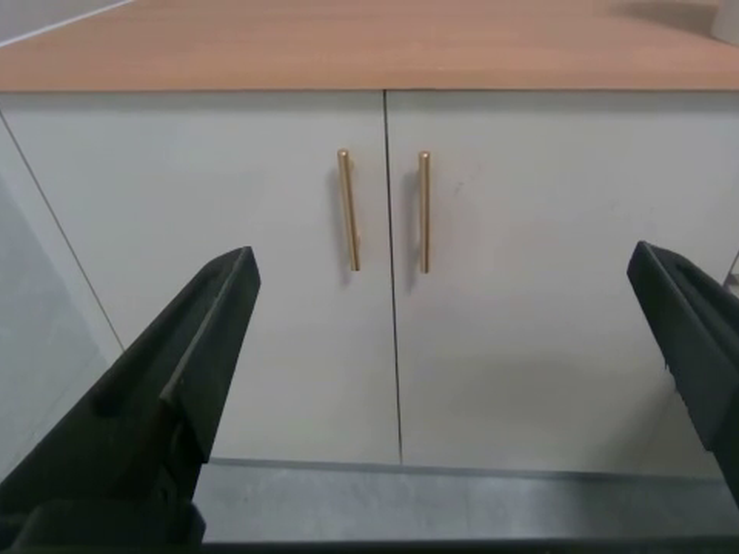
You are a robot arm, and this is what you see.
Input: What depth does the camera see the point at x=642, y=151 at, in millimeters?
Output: 484
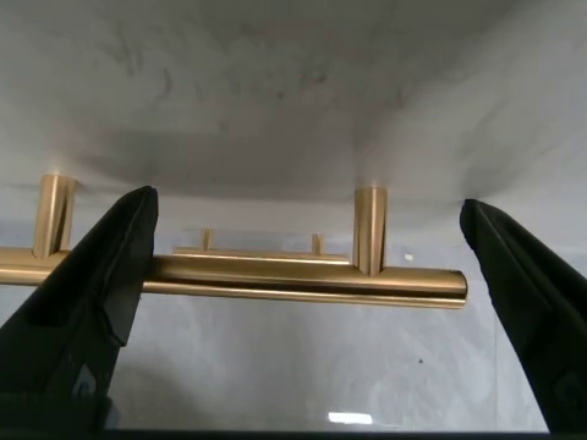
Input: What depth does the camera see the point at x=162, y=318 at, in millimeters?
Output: 524
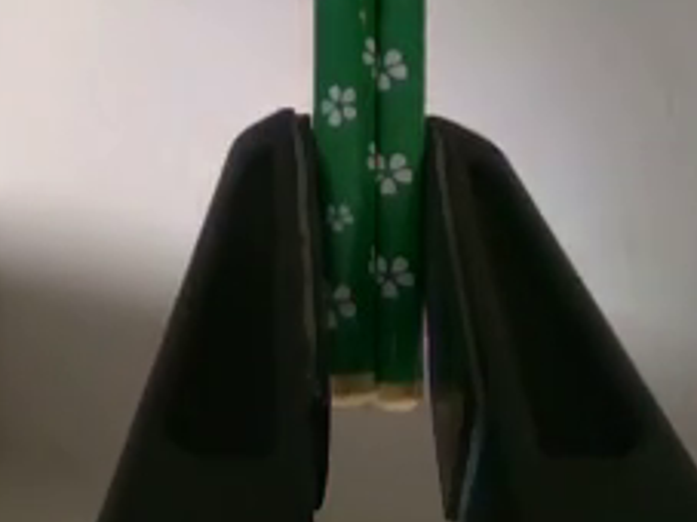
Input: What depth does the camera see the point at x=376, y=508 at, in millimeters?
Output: 255
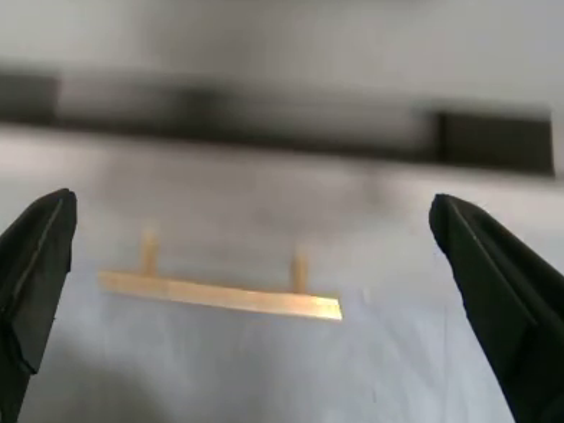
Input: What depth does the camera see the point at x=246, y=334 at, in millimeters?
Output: 686
